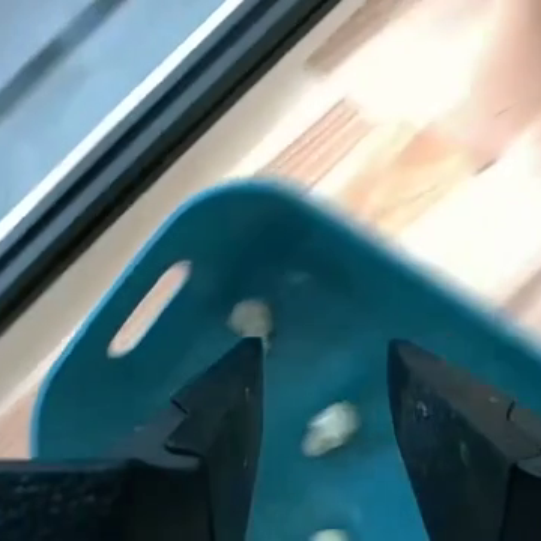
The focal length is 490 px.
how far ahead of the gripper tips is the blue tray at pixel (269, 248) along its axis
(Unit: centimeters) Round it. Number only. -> 6
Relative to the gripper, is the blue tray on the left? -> yes
